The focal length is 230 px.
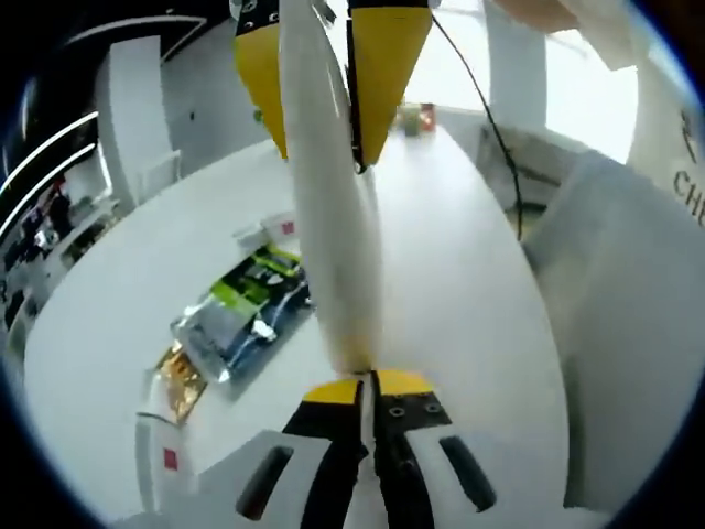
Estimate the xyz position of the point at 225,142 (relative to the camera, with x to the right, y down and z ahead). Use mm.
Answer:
(-1680, -1536, 2339)

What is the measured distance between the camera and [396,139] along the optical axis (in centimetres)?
88.6

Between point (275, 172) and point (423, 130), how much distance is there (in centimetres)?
91.0

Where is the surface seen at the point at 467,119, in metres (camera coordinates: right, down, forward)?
(1.017, -1.339, 1.703)

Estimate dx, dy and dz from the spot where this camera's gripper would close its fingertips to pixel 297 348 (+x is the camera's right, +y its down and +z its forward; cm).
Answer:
(-4.3, 1.4, 4.4)

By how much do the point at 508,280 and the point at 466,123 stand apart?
2.188m

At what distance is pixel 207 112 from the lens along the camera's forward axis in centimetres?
207.4

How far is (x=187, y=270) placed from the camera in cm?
25.8

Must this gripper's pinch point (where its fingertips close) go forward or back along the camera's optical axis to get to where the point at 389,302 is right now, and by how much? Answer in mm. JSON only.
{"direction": "forward", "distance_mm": 77}

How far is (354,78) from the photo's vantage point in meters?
0.044

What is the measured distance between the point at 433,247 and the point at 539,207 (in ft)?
8.118

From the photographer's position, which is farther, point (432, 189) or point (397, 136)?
point (397, 136)

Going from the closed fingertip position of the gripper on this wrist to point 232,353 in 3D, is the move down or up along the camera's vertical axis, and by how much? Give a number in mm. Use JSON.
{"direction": "down", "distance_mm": 21}

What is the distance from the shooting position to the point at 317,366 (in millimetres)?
156

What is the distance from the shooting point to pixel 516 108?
1.462 metres

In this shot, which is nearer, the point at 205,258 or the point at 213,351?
the point at 213,351

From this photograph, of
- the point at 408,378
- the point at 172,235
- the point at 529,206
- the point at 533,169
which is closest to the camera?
the point at 408,378

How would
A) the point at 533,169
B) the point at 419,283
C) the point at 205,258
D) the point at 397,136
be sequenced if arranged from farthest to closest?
the point at 533,169, the point at 397,136, the point at 205,258, the point at 419,283

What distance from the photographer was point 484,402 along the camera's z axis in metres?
0.121

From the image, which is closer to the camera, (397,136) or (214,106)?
(397,136)

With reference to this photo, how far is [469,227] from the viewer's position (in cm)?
29.3

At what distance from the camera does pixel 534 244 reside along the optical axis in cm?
22.8

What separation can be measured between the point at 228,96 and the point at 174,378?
122.10 inches

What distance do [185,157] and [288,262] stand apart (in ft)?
11.910

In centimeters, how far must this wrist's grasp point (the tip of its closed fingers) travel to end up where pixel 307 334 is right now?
6.6

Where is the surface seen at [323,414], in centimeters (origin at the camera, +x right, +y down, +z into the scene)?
(-1.2, 5.4, 7.2)

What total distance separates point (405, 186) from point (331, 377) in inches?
14.37
